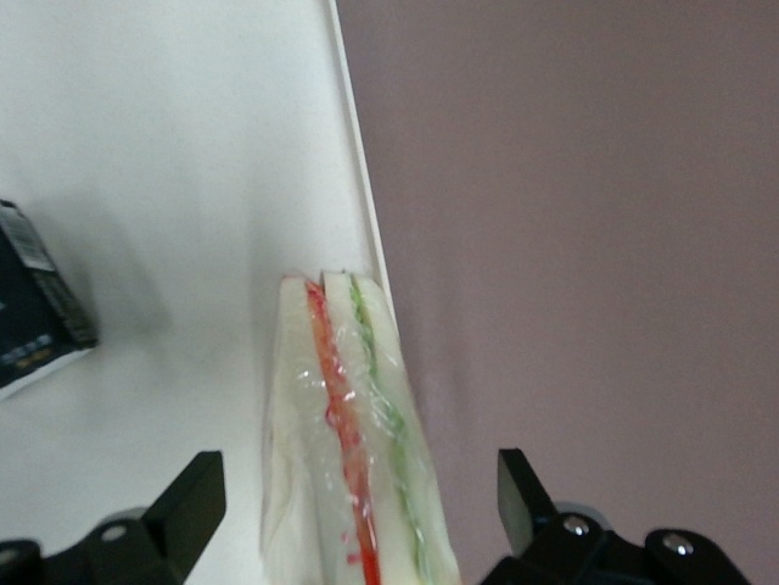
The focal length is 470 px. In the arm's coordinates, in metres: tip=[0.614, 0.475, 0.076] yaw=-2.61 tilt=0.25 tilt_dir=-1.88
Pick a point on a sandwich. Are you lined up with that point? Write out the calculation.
Sandwich: pixel (347, 452)
Going straight down, the gripper lands at: (352, 421)
Offset right in the picture ≈ -0.002 m
Offset up in the picture ≈ -0.012 m
Picture right, in the arm's axes = (cos(yaw), sin(yaw)) = (cos(-2.61), sin(-2.61)) = (-0.862, -0.507)
Picture up, in the arm's axes = (-sin(yaw), cos(yaw)) = (0.507, -0.862)
Move = offset right × picture right + offset up × picture up = -0.002 × (-0.862, -0.507) + (-0.012) × (0.507, -0.862) = (-0.004, 0.011) m
New position = tip + move = (0.614, 0.475) + (-0.004, 0.011) = (0.610, 0.486) m
Distance to move = √((-0.004)² + 0.011²) = 0.012 m
Lined up (within 0.02 m)? 0.012 < 0.02, so yes
